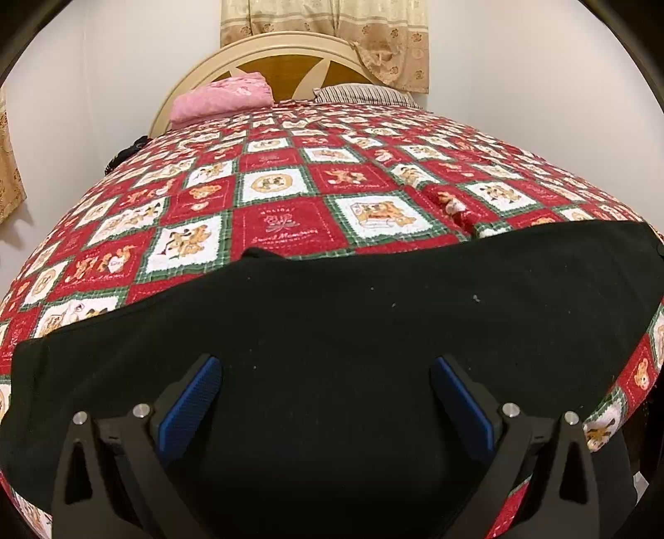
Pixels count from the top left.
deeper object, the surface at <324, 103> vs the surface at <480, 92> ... the surface at <480, 92>
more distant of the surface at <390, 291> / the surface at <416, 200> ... the surface at <416, 200>
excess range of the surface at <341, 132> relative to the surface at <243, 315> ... 386 millimeters
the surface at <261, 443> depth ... 81 millimeters
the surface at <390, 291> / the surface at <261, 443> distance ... 98 millimeters
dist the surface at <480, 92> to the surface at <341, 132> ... 1920 millimeters
